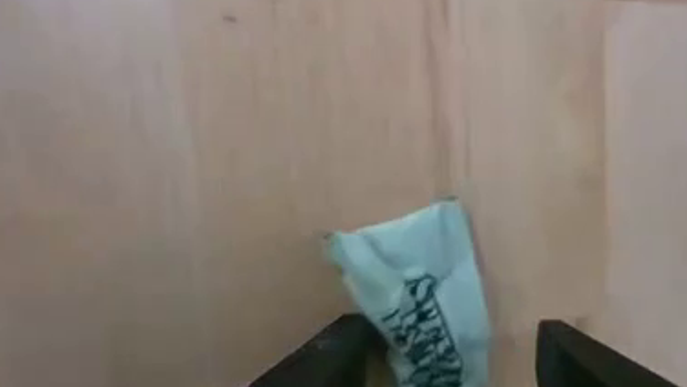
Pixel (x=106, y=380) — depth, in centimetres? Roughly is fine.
10 centimetres
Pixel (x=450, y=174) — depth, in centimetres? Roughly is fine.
12 centimetres
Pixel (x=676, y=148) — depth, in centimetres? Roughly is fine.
15 centimetres
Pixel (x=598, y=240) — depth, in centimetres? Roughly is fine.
14 centimetres
